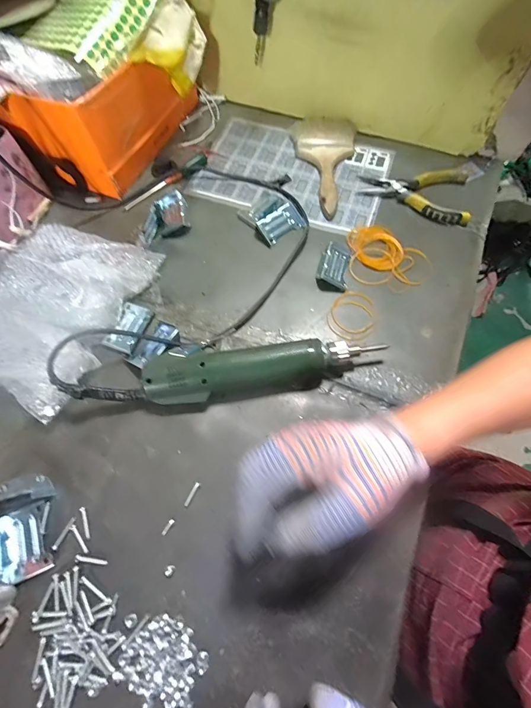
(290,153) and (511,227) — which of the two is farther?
(511,227)

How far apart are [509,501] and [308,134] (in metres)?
0.557

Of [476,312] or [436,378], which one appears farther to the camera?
[476,312]

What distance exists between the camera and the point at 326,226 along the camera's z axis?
17.88 inches

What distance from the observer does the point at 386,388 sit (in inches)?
14.24

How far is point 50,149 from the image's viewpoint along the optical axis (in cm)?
44.7

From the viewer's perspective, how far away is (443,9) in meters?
0.391

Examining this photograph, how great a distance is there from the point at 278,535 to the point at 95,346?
0.295 meters

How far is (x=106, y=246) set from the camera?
41.0cm

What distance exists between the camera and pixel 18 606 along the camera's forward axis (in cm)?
28.5

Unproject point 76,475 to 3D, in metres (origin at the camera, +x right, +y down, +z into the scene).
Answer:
(-0.184, 0.118, 0.329)

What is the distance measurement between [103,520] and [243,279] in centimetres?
29.5

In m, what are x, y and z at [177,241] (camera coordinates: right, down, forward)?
(-0.116, -0.148, 0.445)

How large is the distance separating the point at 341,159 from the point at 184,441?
1.482 ft

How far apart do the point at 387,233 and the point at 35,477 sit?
19.06 inches

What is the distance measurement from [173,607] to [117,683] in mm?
62

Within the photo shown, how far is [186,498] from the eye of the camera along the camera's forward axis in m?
0.319

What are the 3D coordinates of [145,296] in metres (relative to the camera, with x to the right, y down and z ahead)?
(-0.146, -0.070, 0.412)

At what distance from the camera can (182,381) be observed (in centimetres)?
33.1

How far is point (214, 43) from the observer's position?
509 millimetres

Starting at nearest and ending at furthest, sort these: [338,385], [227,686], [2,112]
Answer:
[227,686] < [338,385] < [2,112]

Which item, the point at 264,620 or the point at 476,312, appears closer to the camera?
the point at 264,620

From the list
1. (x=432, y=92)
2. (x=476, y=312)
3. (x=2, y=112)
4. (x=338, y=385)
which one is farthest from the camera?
(x=476, y=312)
